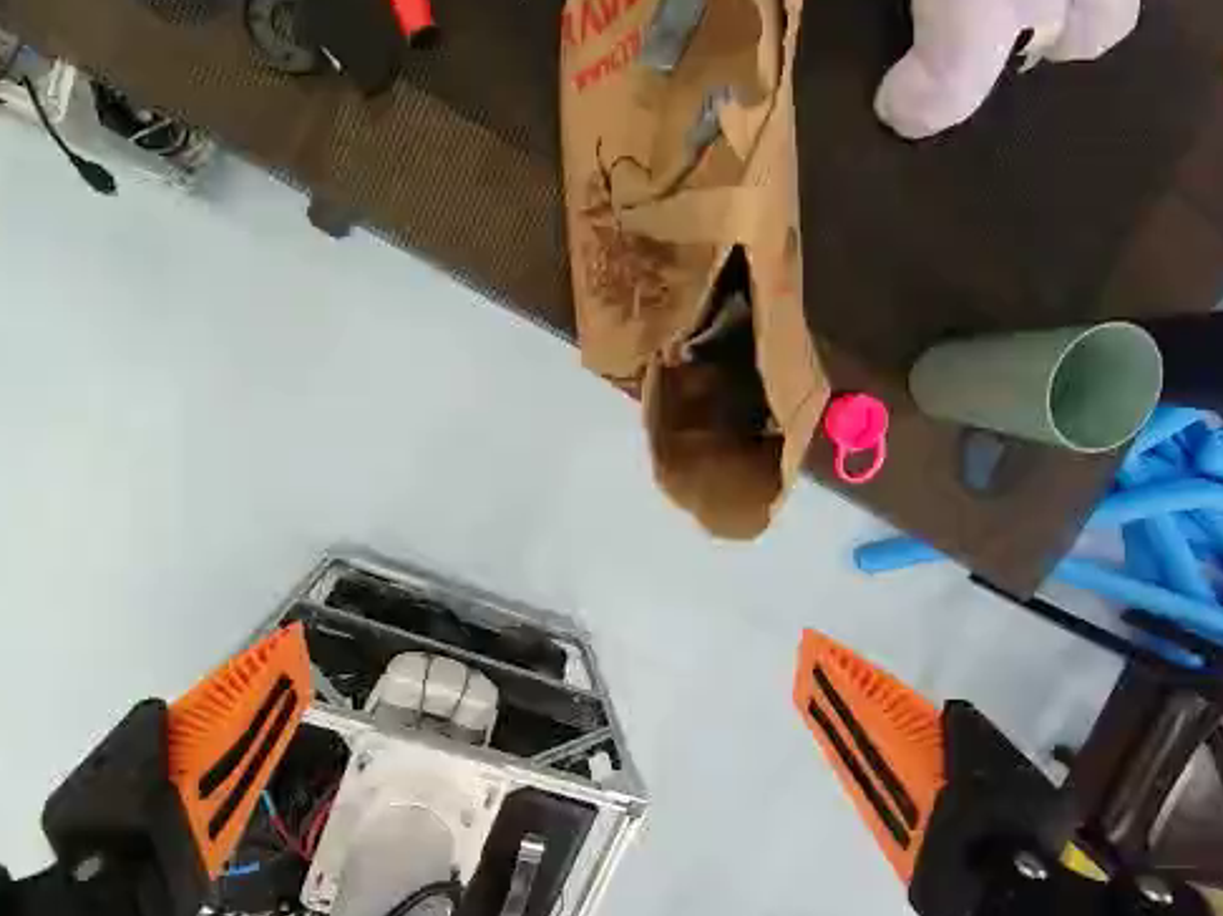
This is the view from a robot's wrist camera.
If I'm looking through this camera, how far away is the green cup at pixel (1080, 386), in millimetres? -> Looks like 466 millimetres.
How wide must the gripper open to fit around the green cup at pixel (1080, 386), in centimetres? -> About 8.2 centimetres, judging by the image.
